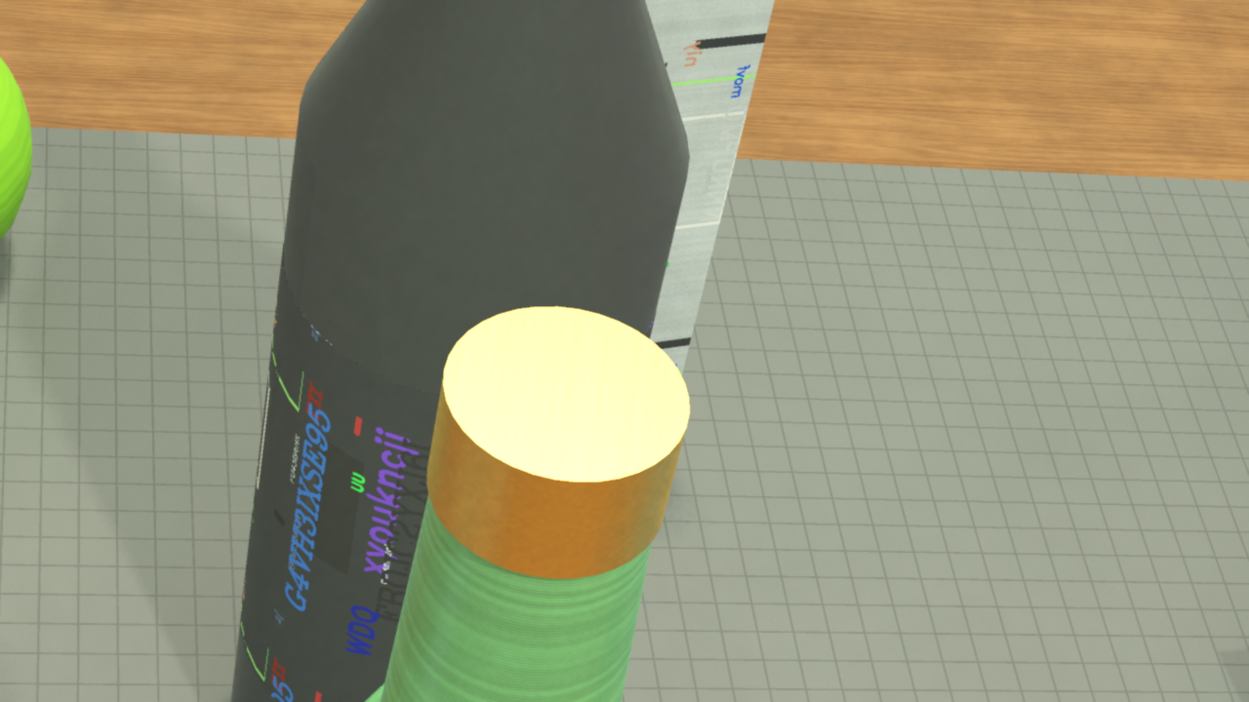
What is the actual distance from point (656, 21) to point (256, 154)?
201 millimetres

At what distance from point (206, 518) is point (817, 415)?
0.559ft

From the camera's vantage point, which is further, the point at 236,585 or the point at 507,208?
the point at 236,585

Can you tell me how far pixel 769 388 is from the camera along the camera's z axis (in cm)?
81.0

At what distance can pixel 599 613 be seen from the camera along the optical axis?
369mm

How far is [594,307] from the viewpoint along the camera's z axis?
0.565 m

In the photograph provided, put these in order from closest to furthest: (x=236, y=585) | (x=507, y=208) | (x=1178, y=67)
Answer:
1. (x=507, y=208)
2. (x=236, y=585)
3. (x=1178, y=67)

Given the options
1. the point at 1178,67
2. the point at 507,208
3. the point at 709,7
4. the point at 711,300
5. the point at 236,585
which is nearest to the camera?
the point at 507,208

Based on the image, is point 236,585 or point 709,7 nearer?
point 709,7

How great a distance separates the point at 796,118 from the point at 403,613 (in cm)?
176.5

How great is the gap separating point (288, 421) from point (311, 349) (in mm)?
25

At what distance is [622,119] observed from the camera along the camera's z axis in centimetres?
54.9

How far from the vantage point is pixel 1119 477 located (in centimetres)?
80.8

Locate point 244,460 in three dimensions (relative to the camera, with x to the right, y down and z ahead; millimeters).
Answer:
(-97, 28, 759)

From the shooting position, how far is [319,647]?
63.1cm

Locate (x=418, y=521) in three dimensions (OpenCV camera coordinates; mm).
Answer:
(-41, 34, 596)

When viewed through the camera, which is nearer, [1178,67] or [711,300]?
[711,300]

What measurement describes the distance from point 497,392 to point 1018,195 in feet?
1.808

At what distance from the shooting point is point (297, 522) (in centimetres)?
61.4

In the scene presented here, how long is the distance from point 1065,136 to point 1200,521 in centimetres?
139.1

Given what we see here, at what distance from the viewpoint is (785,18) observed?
221.7 cm

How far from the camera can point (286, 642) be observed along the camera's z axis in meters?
0.638

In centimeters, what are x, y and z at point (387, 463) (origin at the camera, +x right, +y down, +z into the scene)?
(-4.7, 2.2, 58.7)
